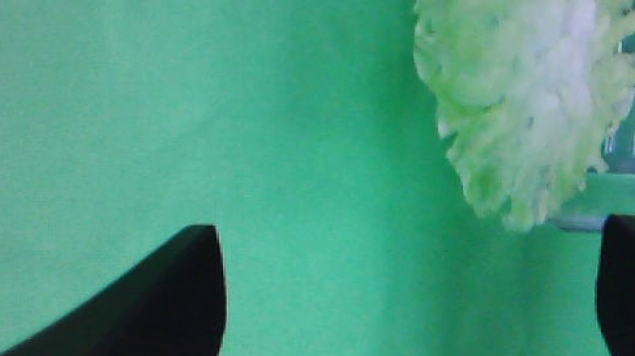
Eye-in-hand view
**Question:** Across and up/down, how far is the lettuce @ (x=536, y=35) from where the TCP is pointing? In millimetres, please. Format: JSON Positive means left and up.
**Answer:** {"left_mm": -38, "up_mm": 24}

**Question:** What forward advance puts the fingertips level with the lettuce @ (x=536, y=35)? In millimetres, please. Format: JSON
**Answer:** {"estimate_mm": 75}

